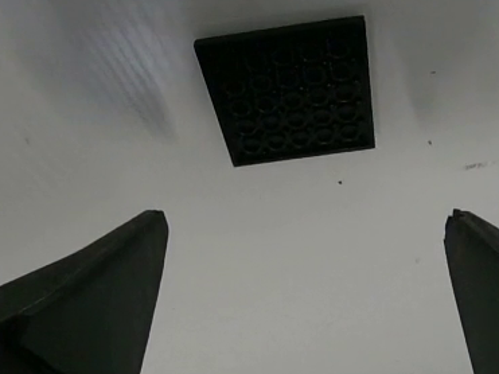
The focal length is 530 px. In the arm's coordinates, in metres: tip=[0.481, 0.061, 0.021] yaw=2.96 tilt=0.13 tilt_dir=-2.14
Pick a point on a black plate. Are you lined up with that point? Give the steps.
Black plate: at (285, 89)
Spot straight below the gripper: (299, 137)
Error right in the picture ≈ -0.003 m
Error up in the picture ≈ 0.018 m
Picture right, in the arm's axes = (cos(yaw), sin(yaw)) = (cos(2.96), sin(2.96)) = (-0.984, 0.181)
Picture up, in the arm's axes = (-sin(yaw), cos(yaw)) = (-0.181, -0.984)
Move = error right × picture right + error up × picture up = -0.003 × (-0.984, 0.181) + 0.018 × (-0.181, -0.984) = (0.000, -0.018) m
Target = tip + move = (0.481, 0.061) + (0.000, -0.018) = (0.481, 0.043) m
Distance to move = √(0.000² + (-0.018)²) = 0.018 m
Lined up (within 0.02 m)? 0.018 < 0.02, so yes
